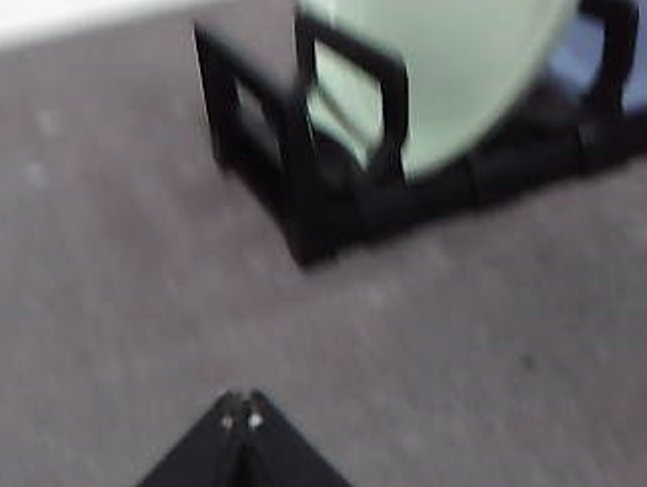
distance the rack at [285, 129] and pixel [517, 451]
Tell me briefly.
Straight line: 14.7 cm.
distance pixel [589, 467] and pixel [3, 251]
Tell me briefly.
Straight line: 27.1 cm.
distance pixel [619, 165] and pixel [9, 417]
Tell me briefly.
Straight line: 28.8 cm.
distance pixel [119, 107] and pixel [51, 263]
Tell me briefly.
Straight line: 17.6 cm.
